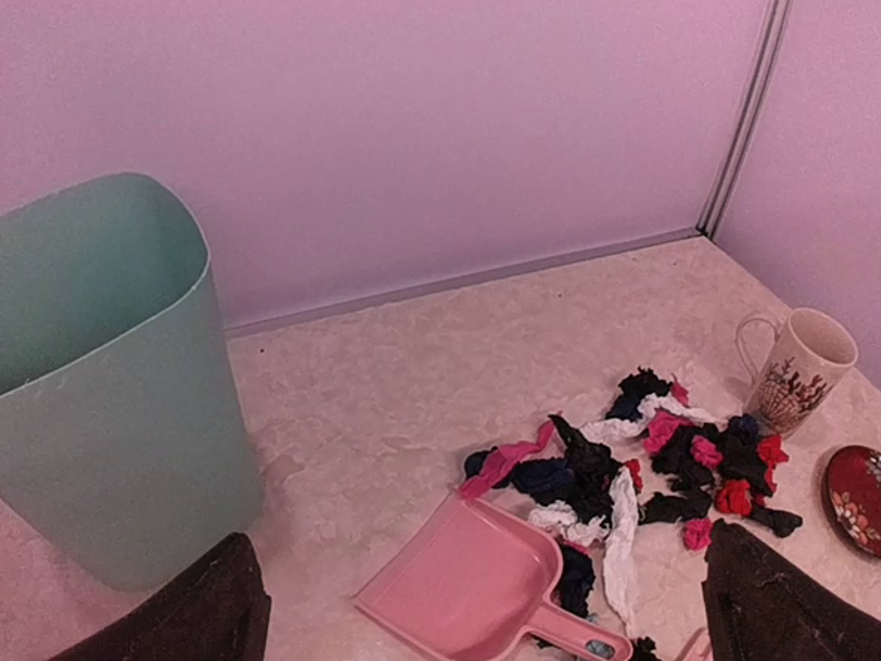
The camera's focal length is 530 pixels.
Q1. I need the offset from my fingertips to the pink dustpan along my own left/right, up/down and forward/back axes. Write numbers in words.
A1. left six millimetres, then down two hundred ninety millimetres, then forward one hundred ninety millimetres

